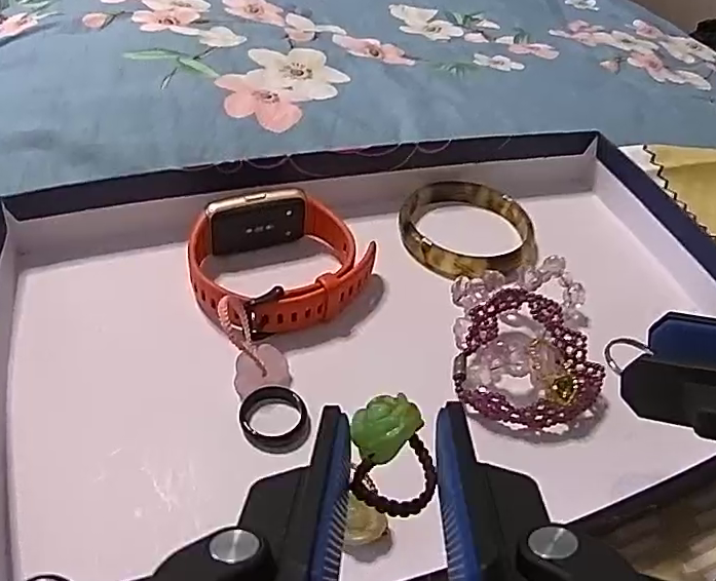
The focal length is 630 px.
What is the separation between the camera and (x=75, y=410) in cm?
19.9

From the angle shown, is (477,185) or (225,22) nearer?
(477,185)

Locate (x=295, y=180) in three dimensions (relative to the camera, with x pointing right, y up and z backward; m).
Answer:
(-0.028, 0.049, -0.276)

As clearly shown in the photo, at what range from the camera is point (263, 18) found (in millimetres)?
673

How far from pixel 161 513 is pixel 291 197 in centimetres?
13.6

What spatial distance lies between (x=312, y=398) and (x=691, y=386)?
0.402ft

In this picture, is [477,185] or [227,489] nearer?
[227,489]

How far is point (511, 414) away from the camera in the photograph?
21.0 centimetres

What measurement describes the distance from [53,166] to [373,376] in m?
0.31

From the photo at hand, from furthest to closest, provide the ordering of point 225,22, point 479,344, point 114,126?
point 225,22 > point 114,126 > point 479,344

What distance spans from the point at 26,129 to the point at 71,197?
23.2 cm

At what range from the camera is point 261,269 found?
0.26 m

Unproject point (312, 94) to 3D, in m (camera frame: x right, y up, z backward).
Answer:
(-0.039, 0.165, -0.518)

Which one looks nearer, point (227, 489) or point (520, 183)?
point (227, 489)

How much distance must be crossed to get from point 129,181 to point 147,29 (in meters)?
0.37

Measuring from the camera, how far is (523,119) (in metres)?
0.54

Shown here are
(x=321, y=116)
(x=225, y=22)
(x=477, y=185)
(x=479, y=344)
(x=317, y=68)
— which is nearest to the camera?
(x=479, y=344)

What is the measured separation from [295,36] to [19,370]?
50.5 centimetres

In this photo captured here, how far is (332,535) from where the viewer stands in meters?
0.09

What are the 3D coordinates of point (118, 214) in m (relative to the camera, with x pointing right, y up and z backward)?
(-0.102, 0.032, -0.255)

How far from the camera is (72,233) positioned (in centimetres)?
25.1

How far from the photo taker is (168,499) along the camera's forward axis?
0.592 feet

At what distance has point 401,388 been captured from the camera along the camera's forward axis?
0.721 feet
